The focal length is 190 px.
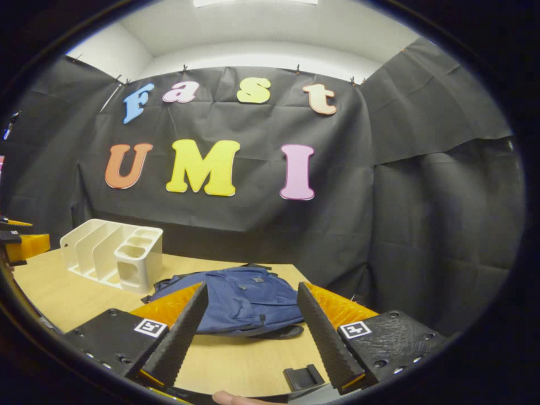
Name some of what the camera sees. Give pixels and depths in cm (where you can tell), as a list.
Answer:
- bookshelf (112,253)
- schoolbag (237,301): 33.9 cm

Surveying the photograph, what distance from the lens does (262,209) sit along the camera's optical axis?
842 millimetres

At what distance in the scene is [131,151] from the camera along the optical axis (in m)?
0.815

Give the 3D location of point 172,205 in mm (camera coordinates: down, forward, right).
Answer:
(7, 813, -469)

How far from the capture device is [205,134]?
2.854 feet

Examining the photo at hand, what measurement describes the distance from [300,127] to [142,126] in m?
0.933

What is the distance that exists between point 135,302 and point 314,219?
2.704ft

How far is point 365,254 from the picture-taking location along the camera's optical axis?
0.814 meters

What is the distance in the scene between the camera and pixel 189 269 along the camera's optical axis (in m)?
0.660

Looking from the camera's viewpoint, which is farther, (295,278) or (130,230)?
(295,278)

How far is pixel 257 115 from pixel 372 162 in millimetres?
678

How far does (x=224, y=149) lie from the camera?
876mm

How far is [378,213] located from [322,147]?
1.499 feet

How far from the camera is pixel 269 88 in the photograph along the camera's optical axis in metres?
0.965

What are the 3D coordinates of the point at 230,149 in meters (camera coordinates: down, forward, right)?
(-0.307, 0.879, -0.188)

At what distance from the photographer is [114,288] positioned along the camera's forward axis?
1.131ft

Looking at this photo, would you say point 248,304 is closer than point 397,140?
Yes

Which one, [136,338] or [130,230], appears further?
[130,230]
